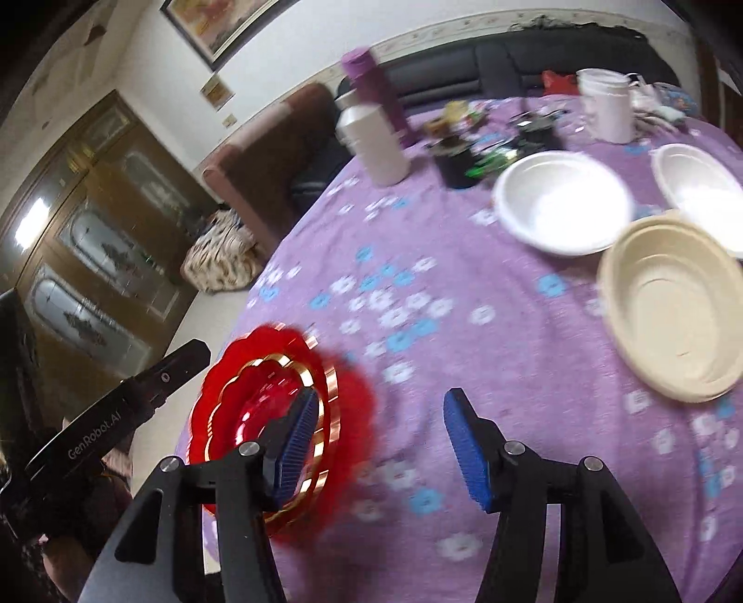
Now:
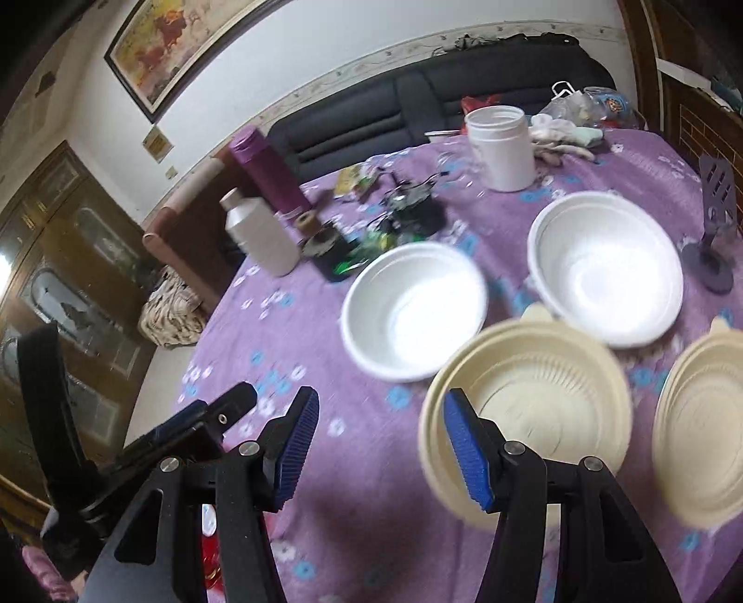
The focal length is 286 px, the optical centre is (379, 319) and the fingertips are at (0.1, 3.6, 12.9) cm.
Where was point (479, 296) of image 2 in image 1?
[626, 196]
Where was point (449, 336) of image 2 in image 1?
[599, 226]
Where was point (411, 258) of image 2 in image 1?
[555, 163]
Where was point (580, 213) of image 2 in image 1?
[686, 161]
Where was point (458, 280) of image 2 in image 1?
[600, 183]
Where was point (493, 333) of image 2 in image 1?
[650, 222]
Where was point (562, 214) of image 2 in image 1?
[673, 156]
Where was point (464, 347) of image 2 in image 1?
[628, 228]
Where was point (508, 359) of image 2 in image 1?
[656, 254]
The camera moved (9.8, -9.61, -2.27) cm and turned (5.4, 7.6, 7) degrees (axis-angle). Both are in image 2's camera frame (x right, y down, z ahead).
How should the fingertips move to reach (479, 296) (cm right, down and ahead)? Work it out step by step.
In image 1: (626, 196)
Lens distortion: too large to triangulate
Estimated depth ≈ 22.2 cm
Right of the camera ≈ 8.1 cm
Down from the camera ≈ -1.8 cm
From the fingertips = (right, down, depth) - fingertips = (8.1, -1.8, 22.2) - (0.1, 3.6, 12.9) = (8.0, -5.4, 9.3) cm
Is that point where the fingertips would close? no
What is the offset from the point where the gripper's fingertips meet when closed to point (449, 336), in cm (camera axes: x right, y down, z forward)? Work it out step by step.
In image 1: (599, 226)
Lens distortion: too large to triangulate
Estimated depth ≈ 24.3 cm
Right of the camera ≈ 6.1 cm
Down from the camera ≈ 1.5 cm
From the fingertips = (right, down, depth) - fingertips = (6.1, 1.5, 24.3) - (0.1, 3.6, 12.9) = (6.0, -2.1, 11.4) cm
Is that point where the fingertips would close? no
